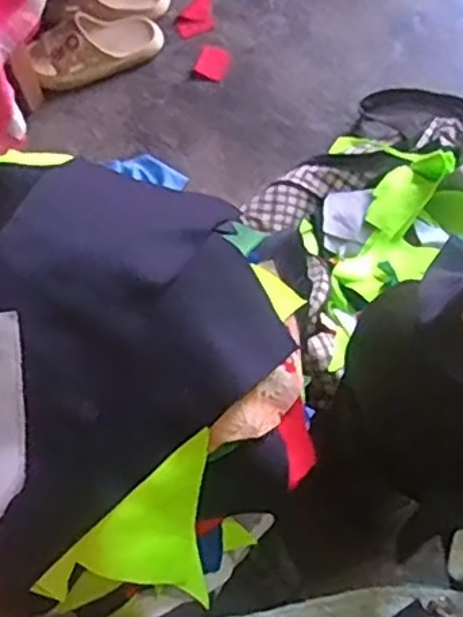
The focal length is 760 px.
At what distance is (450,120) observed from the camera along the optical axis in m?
1.102

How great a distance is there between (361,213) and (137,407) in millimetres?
619

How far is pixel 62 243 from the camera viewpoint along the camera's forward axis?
21.75 inches

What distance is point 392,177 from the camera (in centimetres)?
103.0

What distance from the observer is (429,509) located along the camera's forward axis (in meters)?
0.633

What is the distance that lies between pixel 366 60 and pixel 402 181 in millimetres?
306

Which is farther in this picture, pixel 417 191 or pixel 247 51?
pixel 247 51

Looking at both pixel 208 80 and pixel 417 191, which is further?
pixel 208 80

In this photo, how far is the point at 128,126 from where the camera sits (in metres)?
1.187

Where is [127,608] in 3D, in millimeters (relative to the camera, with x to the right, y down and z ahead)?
(-69, 200, 508)

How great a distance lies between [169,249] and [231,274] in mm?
49

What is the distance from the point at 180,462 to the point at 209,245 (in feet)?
0.522

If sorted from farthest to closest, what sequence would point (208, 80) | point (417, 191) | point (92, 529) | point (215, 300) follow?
point (208, 80), point (417, 191), point (215, 300), point (92, 529)

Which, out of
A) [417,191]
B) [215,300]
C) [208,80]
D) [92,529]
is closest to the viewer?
[92,529]

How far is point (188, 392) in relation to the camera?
514 mm

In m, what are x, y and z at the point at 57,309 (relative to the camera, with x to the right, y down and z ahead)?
(-0.116, 0.001, 0.517)

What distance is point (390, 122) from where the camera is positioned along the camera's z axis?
3.689ft

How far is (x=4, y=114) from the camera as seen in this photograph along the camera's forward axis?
3.006 feet

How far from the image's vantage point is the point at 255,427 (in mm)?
523

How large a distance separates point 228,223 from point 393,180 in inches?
19.94

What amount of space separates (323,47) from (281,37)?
7.0 cm

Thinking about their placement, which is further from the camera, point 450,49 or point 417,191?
point 450,49

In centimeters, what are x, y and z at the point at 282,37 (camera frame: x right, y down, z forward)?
(8.3, -43.6, 124.0)
